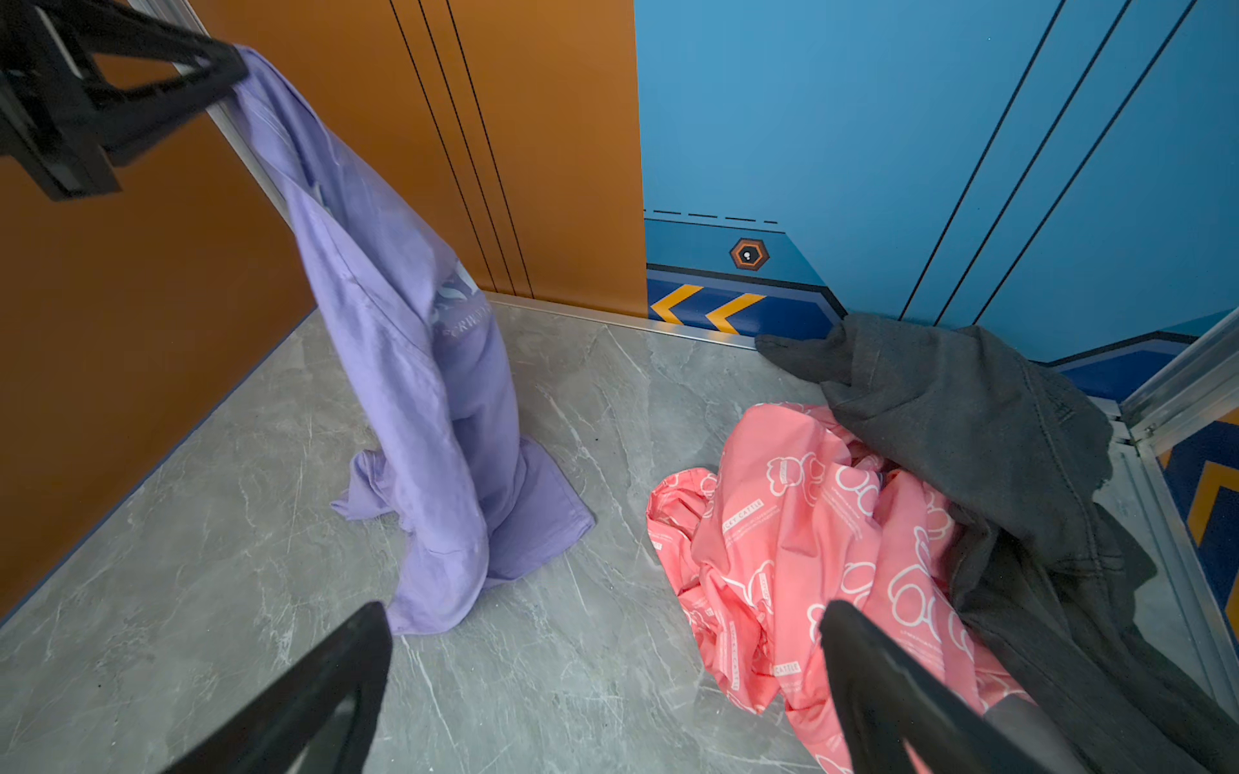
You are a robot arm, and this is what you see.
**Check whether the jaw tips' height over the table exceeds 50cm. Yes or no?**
No.

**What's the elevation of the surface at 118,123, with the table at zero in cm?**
Its height is 39.6cm.

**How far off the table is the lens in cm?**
It's 45.3cm up.

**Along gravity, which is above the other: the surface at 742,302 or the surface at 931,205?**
The surface at 931,205 is higher.

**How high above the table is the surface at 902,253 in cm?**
Its height is 13.0cm.

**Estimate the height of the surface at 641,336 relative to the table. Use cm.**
Its height is 0.0cm.

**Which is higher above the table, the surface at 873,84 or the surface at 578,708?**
It's the surface at 873,84.

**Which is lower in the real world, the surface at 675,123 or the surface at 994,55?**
It's the surface at 675,123.

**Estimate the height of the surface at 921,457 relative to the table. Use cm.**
It's 13.9cm up.

